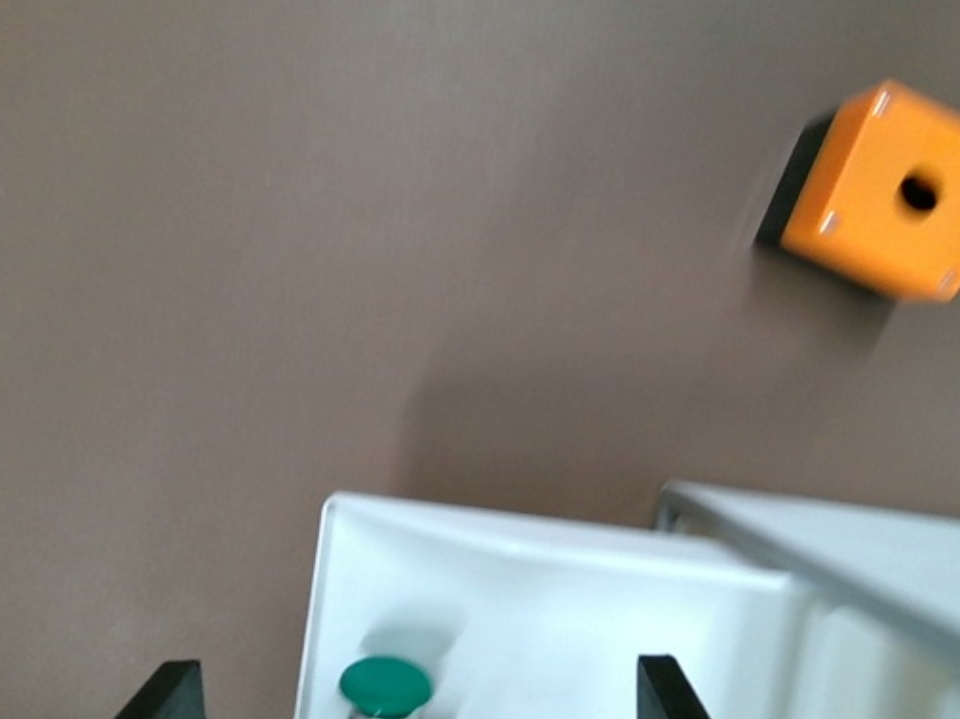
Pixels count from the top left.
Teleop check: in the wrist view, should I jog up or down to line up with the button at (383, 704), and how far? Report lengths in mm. down by 71
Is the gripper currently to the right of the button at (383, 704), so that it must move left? Yep
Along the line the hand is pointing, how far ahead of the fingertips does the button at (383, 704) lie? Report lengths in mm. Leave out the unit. 114
